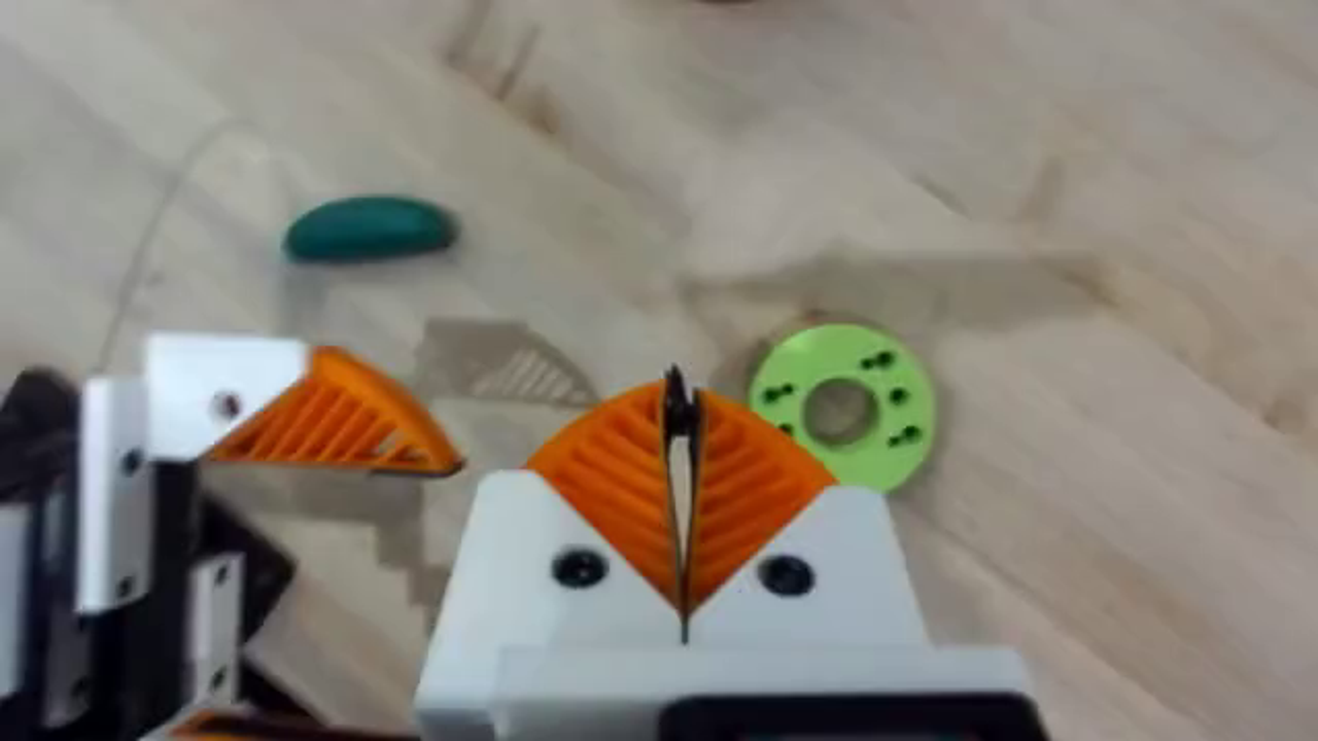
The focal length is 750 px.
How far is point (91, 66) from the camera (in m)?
0.406
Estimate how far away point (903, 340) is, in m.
0.374
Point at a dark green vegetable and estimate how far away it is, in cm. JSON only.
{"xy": [371, 227], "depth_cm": 37.6}
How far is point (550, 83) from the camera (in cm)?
37.9
